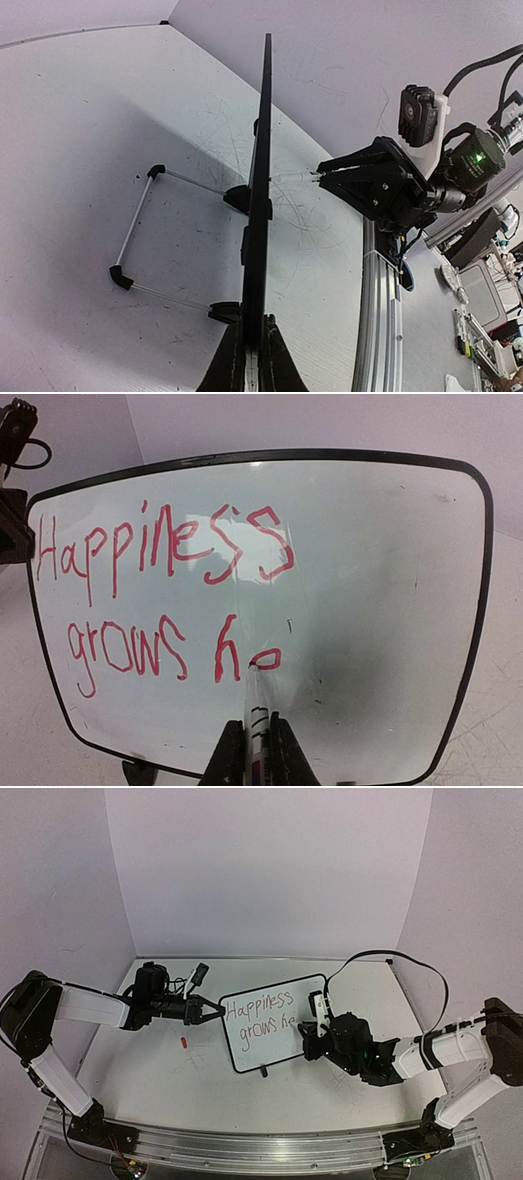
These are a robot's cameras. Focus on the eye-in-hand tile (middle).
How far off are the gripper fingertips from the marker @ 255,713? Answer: About 0.8 cm
